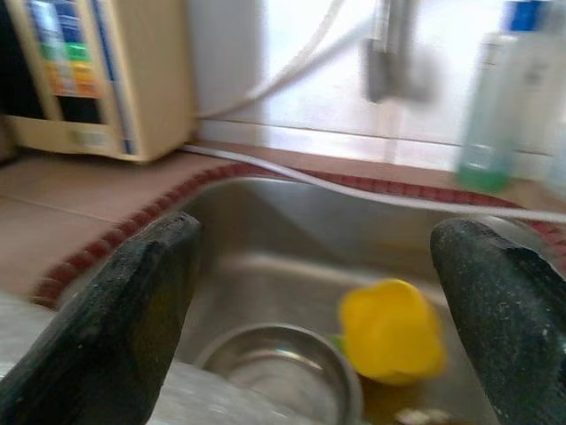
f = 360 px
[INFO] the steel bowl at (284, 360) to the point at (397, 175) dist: 27.4 cm
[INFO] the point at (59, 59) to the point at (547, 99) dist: 57.7 cm
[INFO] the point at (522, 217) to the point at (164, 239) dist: 41.6 cm
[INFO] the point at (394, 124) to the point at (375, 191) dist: 10.9 cm
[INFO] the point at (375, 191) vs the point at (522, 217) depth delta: 6.5 cm
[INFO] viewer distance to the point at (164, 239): 7.6 cm
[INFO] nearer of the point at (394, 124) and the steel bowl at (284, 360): The steel bowl at (284, 360)
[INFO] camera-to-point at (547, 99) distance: 42.3 cm
